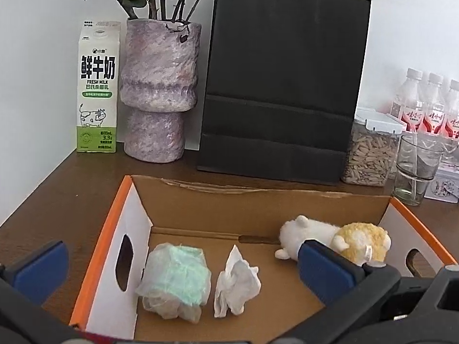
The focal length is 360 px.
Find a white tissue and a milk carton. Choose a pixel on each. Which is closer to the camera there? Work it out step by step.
White tissue: at (239, 283), depth ≈ 27.2 cm
Milk carton: at (99, 41), depth ≈ 58.0 cm
Depths: 27.2 < 58.0
Closer: white tissue
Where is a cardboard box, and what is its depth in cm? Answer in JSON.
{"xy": [150, 211], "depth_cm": 41.1}
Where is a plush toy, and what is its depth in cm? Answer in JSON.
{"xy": [360, 241], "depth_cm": 28.4}
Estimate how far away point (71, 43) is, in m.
0.68
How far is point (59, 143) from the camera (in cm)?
75.4
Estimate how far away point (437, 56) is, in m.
0.60
